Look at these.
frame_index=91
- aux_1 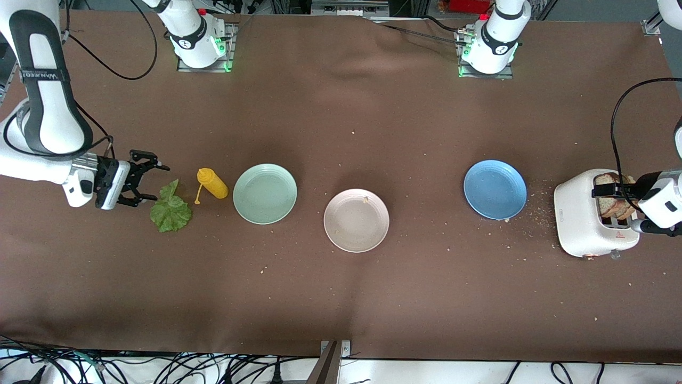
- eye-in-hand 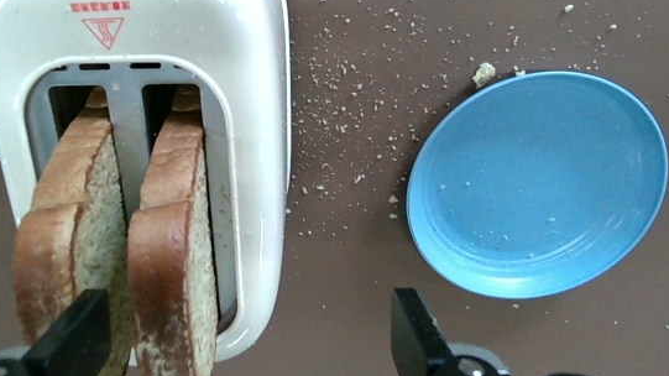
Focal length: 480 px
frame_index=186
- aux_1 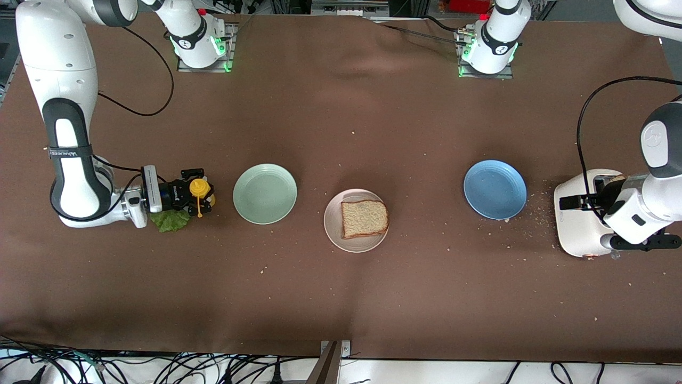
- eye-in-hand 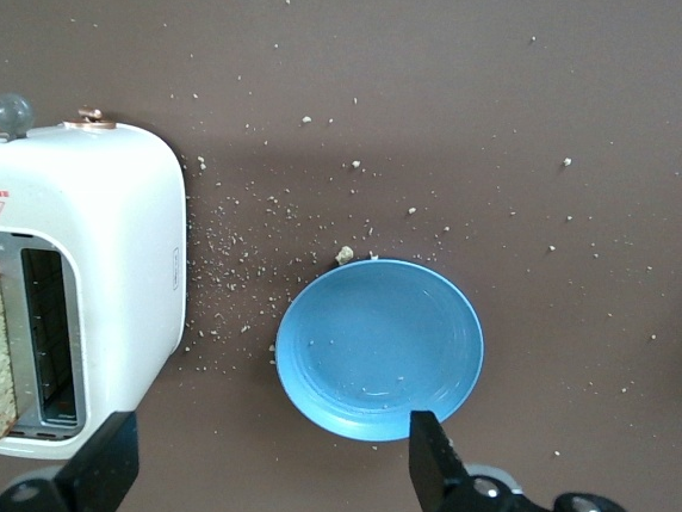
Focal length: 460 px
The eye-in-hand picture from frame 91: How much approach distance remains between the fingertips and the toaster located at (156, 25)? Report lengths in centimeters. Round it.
I'd say 4 centimetres.
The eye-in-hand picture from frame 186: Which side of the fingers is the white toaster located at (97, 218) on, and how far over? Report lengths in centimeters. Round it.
Just about 11 centimetres left.
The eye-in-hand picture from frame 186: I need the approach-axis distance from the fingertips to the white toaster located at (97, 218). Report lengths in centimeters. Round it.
Approx. 11 centimetres.
